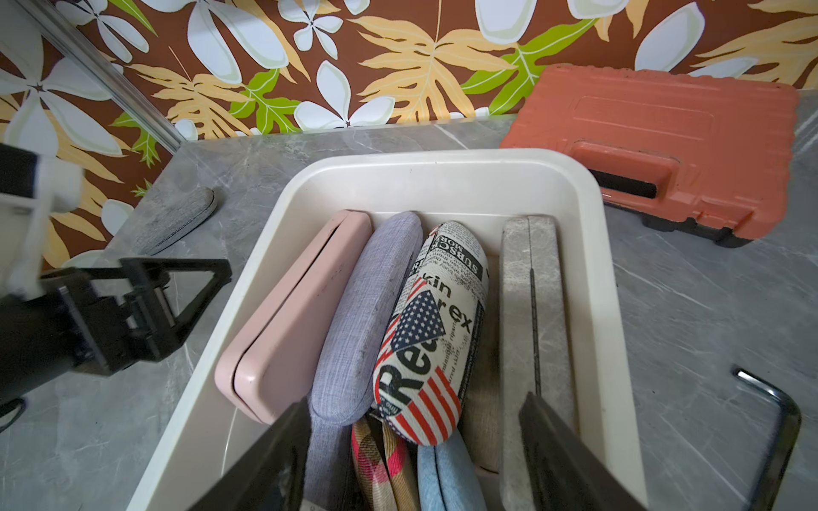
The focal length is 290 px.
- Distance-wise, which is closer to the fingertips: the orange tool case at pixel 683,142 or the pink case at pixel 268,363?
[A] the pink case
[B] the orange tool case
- A
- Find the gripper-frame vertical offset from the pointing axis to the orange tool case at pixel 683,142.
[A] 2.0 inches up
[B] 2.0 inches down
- A
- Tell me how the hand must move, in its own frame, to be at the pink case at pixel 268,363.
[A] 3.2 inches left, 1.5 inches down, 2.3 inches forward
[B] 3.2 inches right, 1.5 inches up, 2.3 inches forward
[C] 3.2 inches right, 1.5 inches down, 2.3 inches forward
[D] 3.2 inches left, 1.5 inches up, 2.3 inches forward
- A
